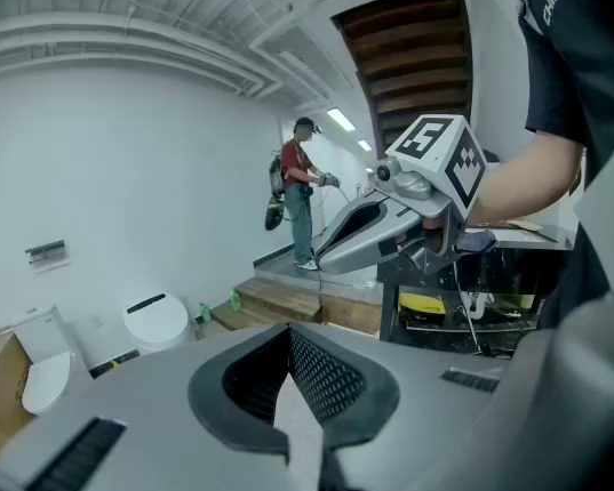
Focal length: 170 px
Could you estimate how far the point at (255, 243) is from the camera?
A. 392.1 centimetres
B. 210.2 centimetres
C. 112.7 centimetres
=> B. 210.2 centimetres
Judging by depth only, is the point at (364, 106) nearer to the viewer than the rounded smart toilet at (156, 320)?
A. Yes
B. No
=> B. No
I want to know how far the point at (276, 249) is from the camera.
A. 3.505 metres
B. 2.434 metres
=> B. 2.434 metres
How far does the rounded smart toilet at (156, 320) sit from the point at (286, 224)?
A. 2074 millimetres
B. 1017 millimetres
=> A. 2074 millimetres
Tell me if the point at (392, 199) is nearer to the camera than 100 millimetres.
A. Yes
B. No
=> B. No
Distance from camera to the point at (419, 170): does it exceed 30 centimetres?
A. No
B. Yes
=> A. No
